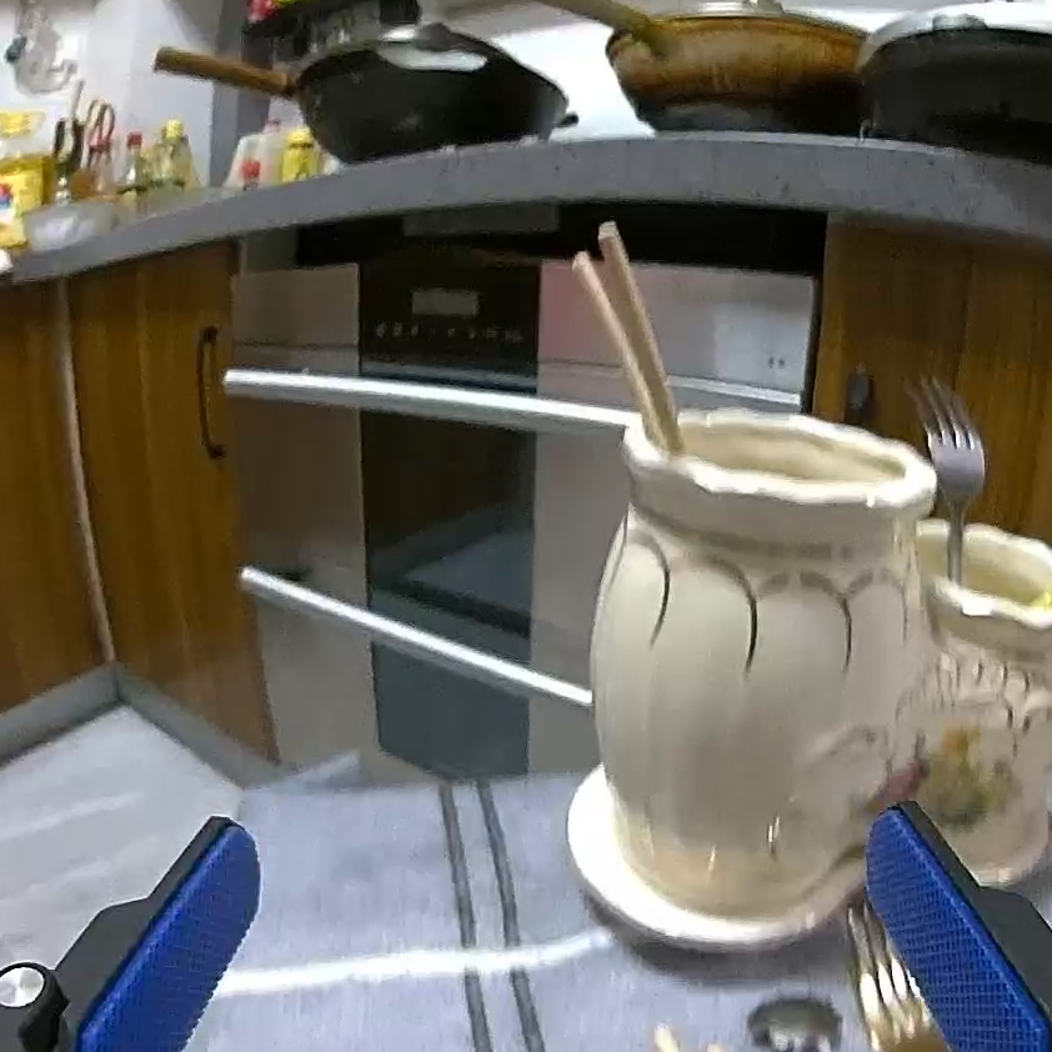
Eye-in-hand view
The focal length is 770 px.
Someone faces the lens and wants the built-in oven seen at x=394, y=500. Starting from the metal fork seen at x=956, y=449, which way should they reach, their right or left?
Right.
After turning the image a quarter turn counterclockwise, would the built-in oven seen at x=394, y=500 sit above or below the metal fork seen at x=956, y=449?
Below.
If someone accidentally deleted half the image and the cream ceramic utensil holder seen at x=762, y=641 vanished, which half went, left or right?
Right.
